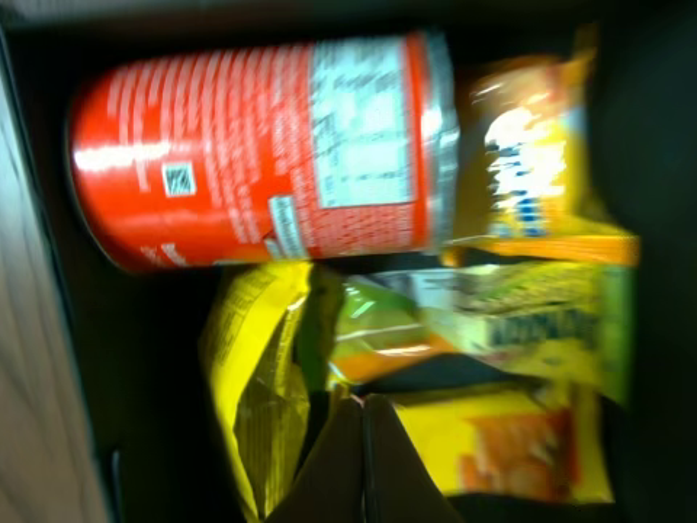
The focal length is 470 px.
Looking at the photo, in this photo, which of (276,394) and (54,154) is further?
(276,394)

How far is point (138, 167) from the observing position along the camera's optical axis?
0.407 ft

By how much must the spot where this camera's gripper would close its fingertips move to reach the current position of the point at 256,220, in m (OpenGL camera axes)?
(-0.026, 0.046, -0.033)

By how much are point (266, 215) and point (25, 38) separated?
7.3 cm

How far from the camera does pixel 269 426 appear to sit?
0.165m

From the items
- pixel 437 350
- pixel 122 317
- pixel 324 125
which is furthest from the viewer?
pixel 437 350

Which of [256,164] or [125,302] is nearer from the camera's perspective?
[256,164]

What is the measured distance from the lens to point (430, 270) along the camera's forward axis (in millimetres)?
173

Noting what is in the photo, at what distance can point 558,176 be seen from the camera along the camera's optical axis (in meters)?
0.153

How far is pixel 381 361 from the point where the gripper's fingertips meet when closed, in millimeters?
78

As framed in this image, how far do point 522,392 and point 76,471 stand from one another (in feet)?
0.699

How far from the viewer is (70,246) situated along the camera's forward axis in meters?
0.127

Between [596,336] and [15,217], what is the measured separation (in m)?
0.240

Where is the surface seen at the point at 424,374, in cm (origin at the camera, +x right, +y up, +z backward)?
(2.9, -4.3, -18.1)

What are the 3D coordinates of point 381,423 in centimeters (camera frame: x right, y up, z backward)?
(0.6, -2.7, -8.0)

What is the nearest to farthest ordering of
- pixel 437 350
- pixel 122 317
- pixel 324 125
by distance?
pixel 324 125, pixel 122 317, pixel 437 350

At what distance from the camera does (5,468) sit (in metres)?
0.233

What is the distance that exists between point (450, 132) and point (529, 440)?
12.6cm

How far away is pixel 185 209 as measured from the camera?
0.127 m

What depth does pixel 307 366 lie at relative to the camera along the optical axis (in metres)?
0.174

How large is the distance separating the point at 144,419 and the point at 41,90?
10.2 cm

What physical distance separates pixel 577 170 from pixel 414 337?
7.9cm

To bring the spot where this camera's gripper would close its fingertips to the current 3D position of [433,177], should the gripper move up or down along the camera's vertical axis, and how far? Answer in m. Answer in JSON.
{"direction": "up", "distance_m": 0.056}

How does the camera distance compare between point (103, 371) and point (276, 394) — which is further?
point (276, 394)

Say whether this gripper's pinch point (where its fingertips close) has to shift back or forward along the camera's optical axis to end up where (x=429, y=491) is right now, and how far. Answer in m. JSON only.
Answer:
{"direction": "back", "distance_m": 0.034}

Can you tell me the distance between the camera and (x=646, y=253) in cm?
15.0

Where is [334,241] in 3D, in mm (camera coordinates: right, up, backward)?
(-4, 6, -135)
